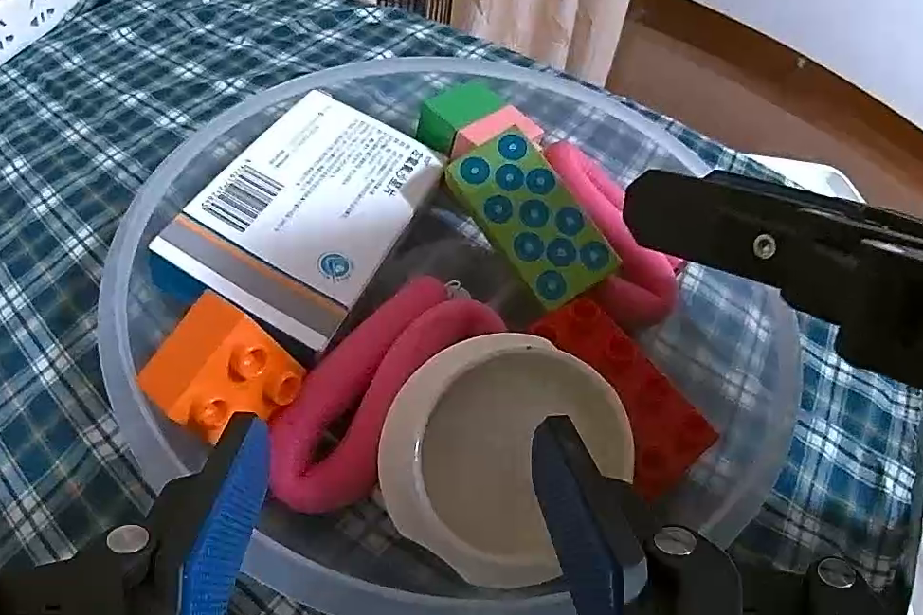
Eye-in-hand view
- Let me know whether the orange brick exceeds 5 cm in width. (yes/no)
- no
